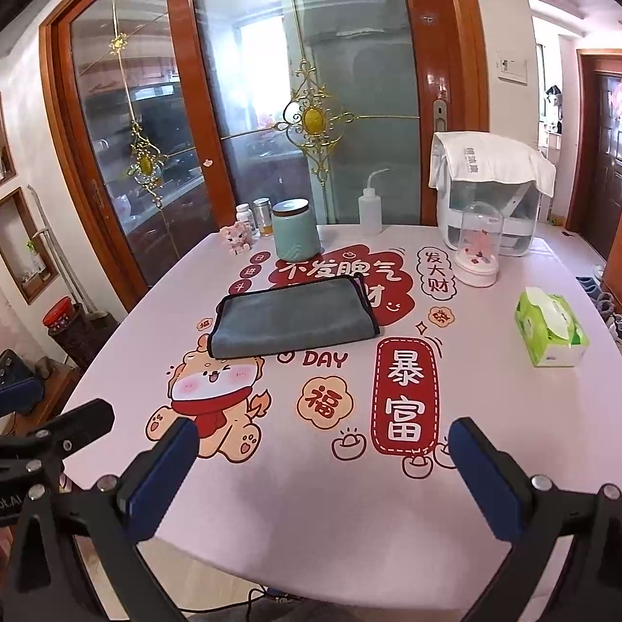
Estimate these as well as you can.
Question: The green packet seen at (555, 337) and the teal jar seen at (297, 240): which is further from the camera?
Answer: teal jar

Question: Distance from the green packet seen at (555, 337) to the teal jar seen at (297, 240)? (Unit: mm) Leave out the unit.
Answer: 573

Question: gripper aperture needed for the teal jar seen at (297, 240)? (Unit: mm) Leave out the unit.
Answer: 104

